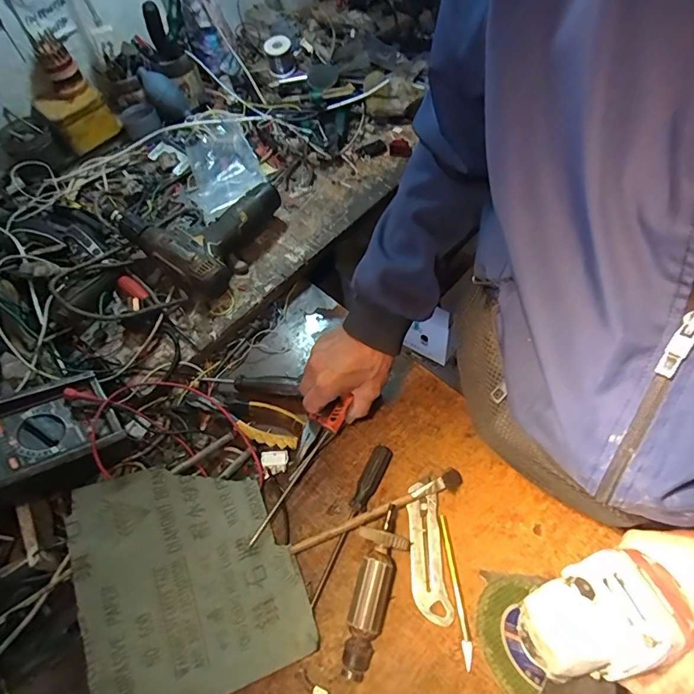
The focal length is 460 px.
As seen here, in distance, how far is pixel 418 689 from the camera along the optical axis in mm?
403

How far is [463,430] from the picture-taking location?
53.6cm

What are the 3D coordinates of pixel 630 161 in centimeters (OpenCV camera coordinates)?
(12.9, -8.5, 20.7)

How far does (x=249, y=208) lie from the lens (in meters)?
0.642

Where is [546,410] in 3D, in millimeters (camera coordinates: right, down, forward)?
(131, 42, 299)

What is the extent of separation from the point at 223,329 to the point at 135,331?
119mm

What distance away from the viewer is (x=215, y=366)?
60.0 cm

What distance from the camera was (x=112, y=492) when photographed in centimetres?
45.9

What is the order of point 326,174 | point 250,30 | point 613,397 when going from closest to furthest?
point 613,397 → point 326,174 → point 250,30

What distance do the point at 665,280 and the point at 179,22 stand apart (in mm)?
919

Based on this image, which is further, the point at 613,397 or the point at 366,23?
the point at 366,23

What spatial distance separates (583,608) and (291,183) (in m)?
0.677

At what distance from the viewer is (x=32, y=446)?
0.475m

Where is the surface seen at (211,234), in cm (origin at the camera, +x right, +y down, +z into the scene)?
(-18.8, -15.6, 63.2)

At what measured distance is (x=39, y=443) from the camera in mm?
480

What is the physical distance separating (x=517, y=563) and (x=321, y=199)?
57.1cm

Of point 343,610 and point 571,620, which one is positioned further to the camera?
point 343,610

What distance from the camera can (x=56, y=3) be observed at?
72.9cm

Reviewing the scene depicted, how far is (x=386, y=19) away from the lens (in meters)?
0.936

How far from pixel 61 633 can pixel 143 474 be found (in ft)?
0.536

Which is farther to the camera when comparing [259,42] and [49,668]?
[259,42]

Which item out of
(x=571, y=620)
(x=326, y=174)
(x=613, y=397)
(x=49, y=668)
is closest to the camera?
(x=613, y=397)

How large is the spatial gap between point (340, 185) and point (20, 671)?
2.360 feet
